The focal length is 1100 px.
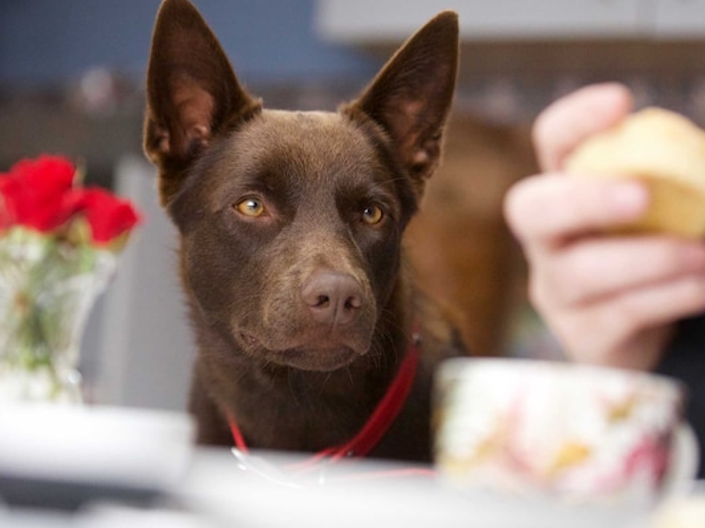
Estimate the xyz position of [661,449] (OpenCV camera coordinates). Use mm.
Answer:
(121, 72, 429)

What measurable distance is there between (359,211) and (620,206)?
8.0 inches

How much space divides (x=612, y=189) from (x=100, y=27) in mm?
2145

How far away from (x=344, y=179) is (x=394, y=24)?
2137 millimetres

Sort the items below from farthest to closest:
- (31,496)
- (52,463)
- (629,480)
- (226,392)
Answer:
1. (226,392)
2. (52,463)
3. (629,480)
4. (31,496)

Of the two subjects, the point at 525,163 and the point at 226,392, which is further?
the point at 525,163

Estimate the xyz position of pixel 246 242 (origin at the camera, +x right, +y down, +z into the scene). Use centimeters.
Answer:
(-6, -1, 68)

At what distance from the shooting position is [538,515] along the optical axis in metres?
0.36

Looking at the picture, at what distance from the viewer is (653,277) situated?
0.53 meters

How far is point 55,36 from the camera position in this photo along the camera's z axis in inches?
122

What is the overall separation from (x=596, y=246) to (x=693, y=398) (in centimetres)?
19

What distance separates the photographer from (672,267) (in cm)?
52

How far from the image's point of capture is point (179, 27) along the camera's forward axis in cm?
54

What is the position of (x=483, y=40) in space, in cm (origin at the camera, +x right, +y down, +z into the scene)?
(32, -55, 268)

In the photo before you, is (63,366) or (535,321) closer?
(63,366)

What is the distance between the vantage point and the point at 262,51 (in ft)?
8.73

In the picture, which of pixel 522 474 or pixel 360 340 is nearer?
pixel 522 474

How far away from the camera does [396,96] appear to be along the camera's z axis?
593mm

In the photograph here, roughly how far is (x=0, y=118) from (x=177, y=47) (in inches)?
91.7

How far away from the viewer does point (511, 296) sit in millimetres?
1300

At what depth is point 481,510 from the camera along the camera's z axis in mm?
359

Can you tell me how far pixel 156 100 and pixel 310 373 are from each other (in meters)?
0.17

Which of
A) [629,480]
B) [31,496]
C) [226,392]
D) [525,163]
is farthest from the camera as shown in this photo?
[525,163]
